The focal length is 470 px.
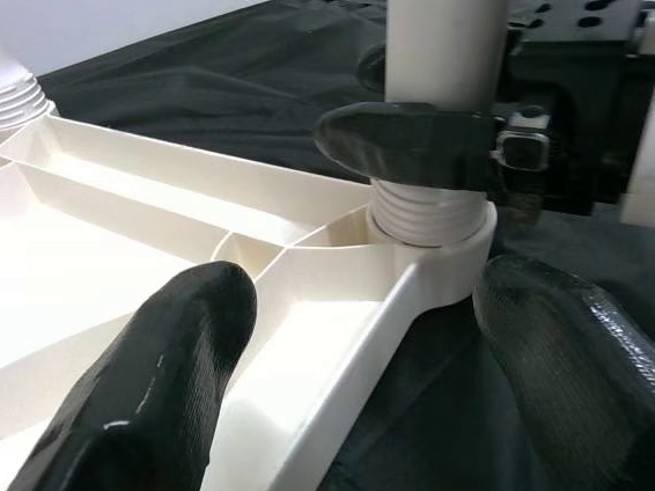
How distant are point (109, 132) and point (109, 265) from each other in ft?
0.30

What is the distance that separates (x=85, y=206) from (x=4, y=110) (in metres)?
0.11

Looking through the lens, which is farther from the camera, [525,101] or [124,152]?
[124,152]

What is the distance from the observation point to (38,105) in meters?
0.32

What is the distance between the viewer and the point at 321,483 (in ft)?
0.48

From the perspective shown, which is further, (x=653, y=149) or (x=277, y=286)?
(x=277, y=286)

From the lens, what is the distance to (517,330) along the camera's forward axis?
0.266 feet

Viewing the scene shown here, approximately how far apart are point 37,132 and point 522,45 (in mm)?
306

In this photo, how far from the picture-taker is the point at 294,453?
0.396 feet

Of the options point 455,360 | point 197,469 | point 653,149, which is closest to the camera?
point 197,469

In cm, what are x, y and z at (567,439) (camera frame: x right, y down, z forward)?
(3.5, 2.8, 6.8)

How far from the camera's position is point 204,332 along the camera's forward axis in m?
0.07

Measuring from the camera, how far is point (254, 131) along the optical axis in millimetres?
351

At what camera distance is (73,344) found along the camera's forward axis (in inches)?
6.31

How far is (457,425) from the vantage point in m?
0.16

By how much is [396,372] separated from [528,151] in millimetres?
95

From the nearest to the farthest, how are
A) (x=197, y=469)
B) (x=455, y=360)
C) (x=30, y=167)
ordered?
1. (x=197, y=469)
2. (x=455, y=360)
3. (x=30, y=167)

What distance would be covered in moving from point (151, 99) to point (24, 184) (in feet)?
0.55

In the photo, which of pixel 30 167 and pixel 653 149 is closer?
pixel 653 149

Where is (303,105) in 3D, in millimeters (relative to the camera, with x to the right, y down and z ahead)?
(-19, -110, 371)

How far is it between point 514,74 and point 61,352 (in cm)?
16.7

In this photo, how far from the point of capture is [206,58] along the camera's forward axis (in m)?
0.48

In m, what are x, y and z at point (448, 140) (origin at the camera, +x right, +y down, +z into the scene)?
(0.034, -0.029, 0.132)
